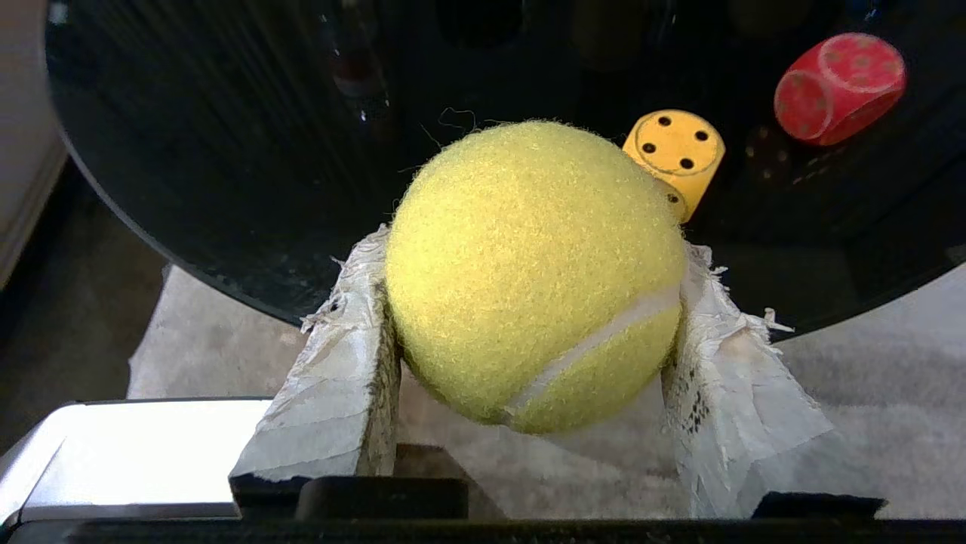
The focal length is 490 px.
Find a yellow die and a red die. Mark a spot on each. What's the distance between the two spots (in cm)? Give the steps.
Yellow die: pixel (675, 144), depth ≈ 26.5 cm
Red die: pixel (843, 81), depth ≈ 27.6 cm
Offset across the image ≈ 11.0 cm
Depth offset = 27.6 − 26.5 = 1.1 cm
Total distance = √(offset across the image² + depth offset²) = √(11.0² + 1.1²) = 11.1 cm
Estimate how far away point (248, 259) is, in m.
0.317
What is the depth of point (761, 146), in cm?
32.2
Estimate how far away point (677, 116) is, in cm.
27.2
